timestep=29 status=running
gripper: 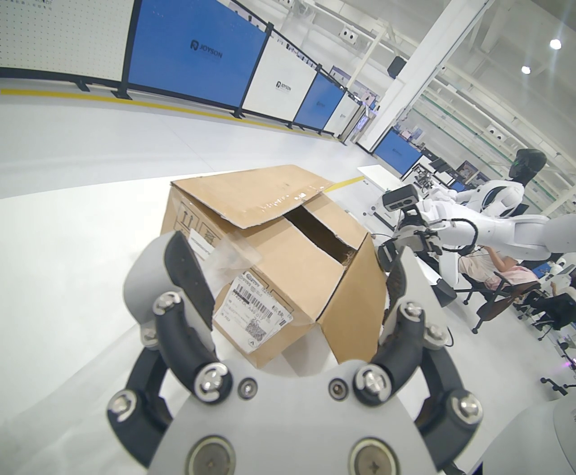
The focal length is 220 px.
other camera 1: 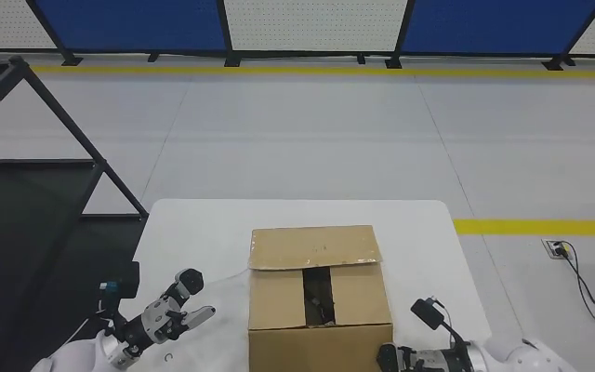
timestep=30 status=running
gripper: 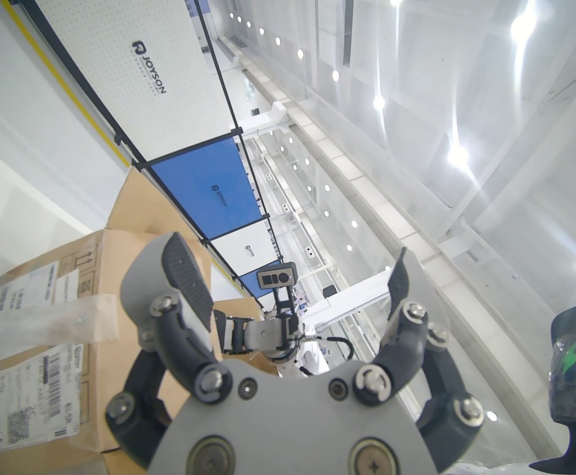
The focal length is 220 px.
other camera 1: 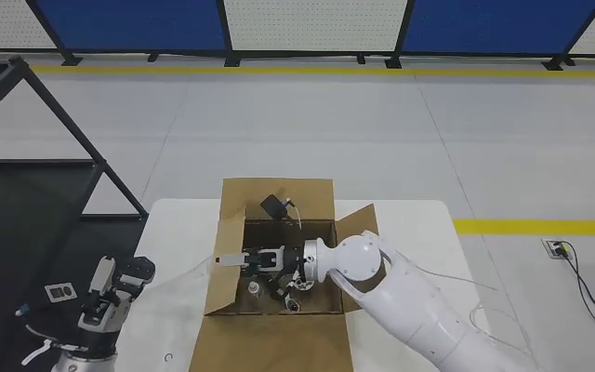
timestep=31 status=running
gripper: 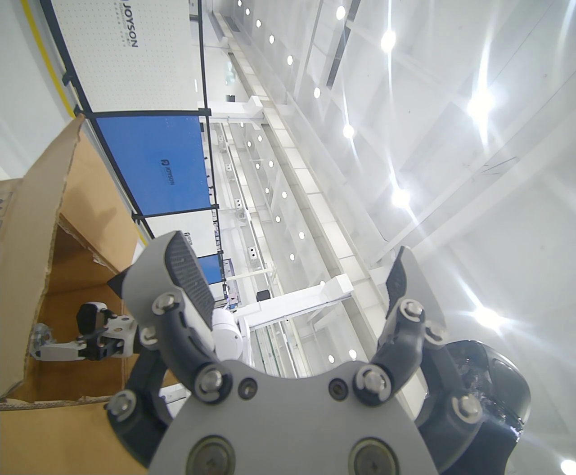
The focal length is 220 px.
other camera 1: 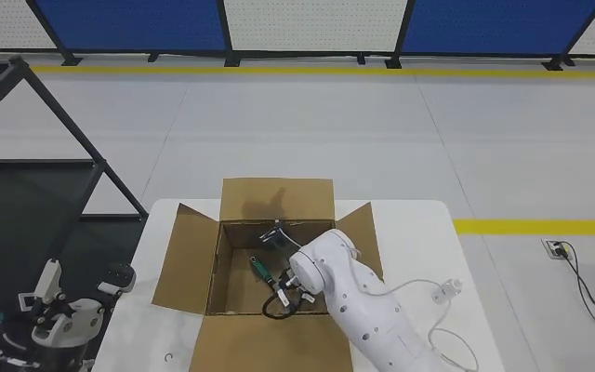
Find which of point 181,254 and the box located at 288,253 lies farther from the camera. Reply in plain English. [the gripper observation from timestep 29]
The box located at 288,253 is further.
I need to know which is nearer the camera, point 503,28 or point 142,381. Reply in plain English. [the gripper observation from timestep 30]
Point 142,381 is in front.
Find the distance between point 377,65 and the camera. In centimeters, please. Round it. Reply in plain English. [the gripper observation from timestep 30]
I'd estimate 460cm.
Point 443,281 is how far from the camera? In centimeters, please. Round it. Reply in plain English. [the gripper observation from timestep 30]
461cm, roughly.
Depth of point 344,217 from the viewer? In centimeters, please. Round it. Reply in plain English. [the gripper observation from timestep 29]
It's roughly 45cm from the lens.
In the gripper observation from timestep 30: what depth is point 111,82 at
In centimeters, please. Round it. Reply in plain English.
I'd say 160cm.
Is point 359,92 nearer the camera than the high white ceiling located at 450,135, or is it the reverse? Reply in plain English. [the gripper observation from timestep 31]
The closer one is the high white ceiling located at 450,135.
